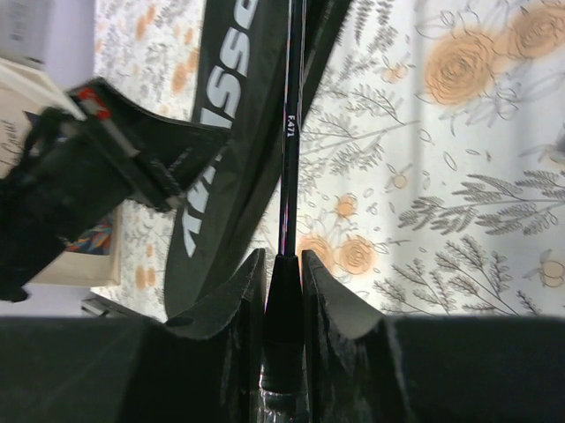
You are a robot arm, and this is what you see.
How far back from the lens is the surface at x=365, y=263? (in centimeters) About 25.4 cm.
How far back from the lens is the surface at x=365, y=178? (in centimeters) About 25.5 cm.
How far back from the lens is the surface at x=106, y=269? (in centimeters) About 58.7 cm.
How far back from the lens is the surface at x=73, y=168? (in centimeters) About 21.8 cm.
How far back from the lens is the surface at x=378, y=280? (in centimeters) About 24.7 cm.
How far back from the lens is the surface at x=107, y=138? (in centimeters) About 21.7 cm.
